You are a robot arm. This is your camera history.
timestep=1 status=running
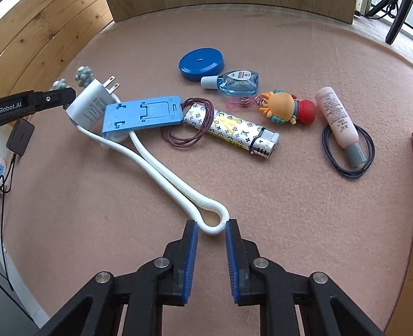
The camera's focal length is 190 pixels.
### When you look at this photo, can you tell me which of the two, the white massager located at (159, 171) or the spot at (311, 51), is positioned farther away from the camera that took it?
The spot at (311, 51).

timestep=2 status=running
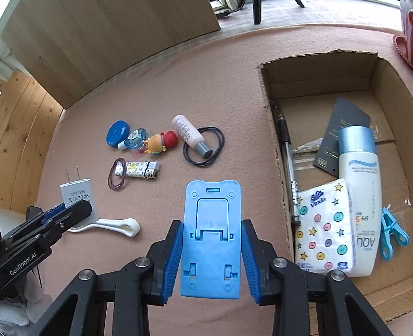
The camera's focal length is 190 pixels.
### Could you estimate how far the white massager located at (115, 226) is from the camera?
About 24.2 centimeters.

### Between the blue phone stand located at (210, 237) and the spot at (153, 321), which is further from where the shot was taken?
The spot at (153, 321).

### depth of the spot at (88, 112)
About 41.8 centimeters.

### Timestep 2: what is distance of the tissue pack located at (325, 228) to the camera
About 12.2 centimeters.

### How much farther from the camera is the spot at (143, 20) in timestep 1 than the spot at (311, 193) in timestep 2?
16.9 centimeters.

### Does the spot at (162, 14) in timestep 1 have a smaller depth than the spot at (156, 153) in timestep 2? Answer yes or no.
No.

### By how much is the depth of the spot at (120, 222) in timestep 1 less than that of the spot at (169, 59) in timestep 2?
19.6 centimeters.

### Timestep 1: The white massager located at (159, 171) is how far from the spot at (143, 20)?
About 37.2 centimeters.

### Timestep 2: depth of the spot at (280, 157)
About 14.3 centimeters.

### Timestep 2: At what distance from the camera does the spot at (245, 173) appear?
About 21.3 centimeters.

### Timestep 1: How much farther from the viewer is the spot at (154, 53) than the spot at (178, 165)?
About 7.7 centimeters.

